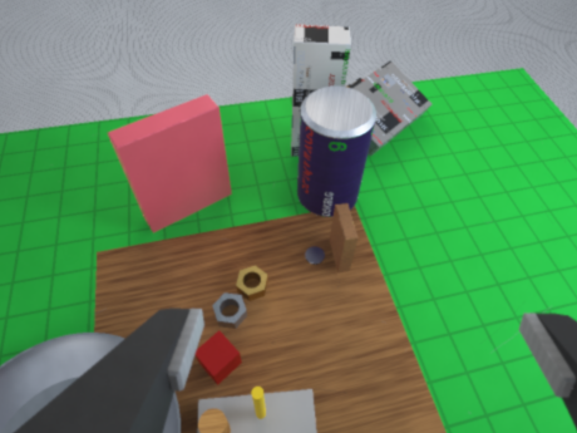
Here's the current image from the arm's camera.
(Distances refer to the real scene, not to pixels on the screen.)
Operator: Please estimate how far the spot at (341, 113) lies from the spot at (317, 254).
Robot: 0.139 metres.
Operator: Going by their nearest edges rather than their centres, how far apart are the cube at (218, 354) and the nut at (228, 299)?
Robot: 0.012 metres.
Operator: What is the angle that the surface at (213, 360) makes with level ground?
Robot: 1°.
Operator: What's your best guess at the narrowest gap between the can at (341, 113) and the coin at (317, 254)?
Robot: 0.035 metres.
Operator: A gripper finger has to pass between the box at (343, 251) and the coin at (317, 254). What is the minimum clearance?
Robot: 0.008 metres.
